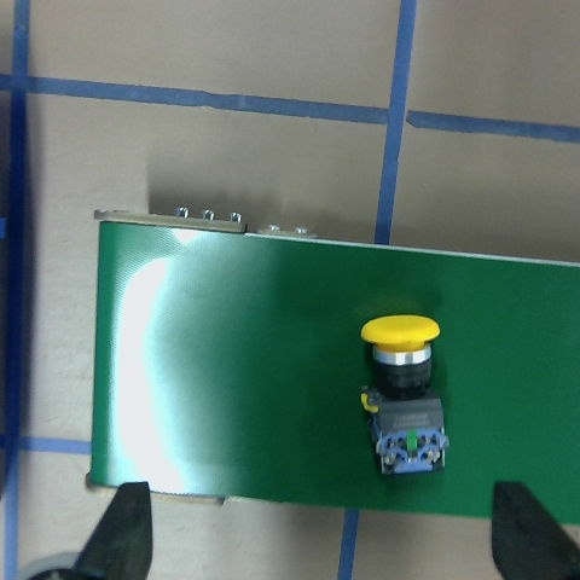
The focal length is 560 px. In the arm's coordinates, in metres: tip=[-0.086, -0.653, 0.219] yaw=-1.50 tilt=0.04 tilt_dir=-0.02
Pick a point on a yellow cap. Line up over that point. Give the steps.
Yellow cap: pixel (405, 332)
Spot straight below the gripper: (307, 374)
Error right in the image ≈ 0.052 m
Error up in the image ≈ 0.024 m
Image right, in the arm's axes = (cos(yaw), sin(yaw)) = (cos(-1.50), sin(-1.50)) = (0.071, -0.997)
Image up, in the arm's axes = (-sin(yaw), cos(yaw)) = (0.997, 0.071)
Move = error right * image right + error up * image up = 0.052 * (0.071, -0.997) + 0.024 * (0.997, 0.071) = (0.028, -0.050) m
New position = tip + move = (-0.086, -0.653) + (0.028, -0.050) = (-0.058, -0.703) m
Length of the move = sqrt(0.028^2 + (-0.050)^2) = 0.057 m
Lined up before the move (within 0.02 m)? 0.057 >= 0.02, so no
